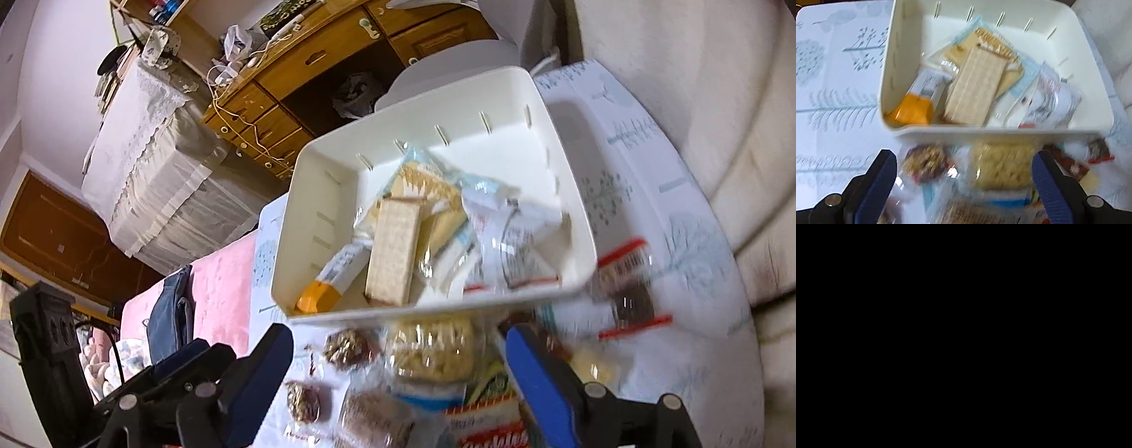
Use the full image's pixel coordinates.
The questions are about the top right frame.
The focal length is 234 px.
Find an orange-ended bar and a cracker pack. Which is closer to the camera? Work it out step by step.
Orange-ended bar: pixel (911, 109), depth ≈ 25.5 cm
Cracker pack: pixel (974, 87), depth ≈ 32.0 cm
Depths: 25.5 < 32.0
Answer: orange-ended bar
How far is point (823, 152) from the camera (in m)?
0.26
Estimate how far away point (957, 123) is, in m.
0.31
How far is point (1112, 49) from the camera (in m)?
0.51
